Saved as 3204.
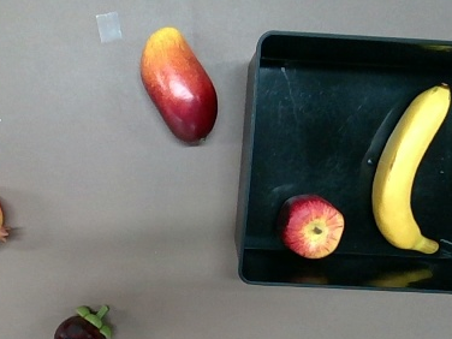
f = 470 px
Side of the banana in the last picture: right.
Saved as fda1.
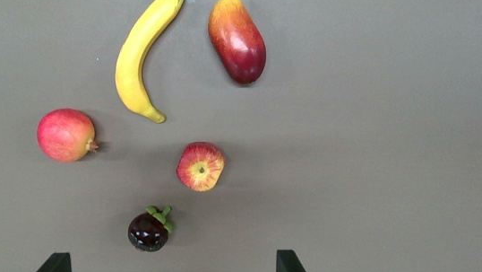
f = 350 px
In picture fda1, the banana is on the left.
